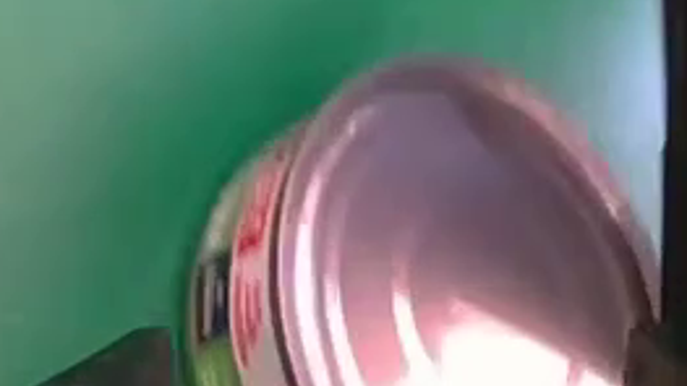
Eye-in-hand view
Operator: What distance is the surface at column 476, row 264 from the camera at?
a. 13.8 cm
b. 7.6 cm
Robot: a
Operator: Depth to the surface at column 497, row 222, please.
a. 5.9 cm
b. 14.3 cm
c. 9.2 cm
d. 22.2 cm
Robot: b
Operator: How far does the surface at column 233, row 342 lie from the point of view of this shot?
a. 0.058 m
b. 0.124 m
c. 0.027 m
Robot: b
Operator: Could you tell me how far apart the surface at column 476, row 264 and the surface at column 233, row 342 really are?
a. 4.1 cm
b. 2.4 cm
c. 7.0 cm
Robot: a
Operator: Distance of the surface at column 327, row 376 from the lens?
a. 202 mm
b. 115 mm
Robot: b
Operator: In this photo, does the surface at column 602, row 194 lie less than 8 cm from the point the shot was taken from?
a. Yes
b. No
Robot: b
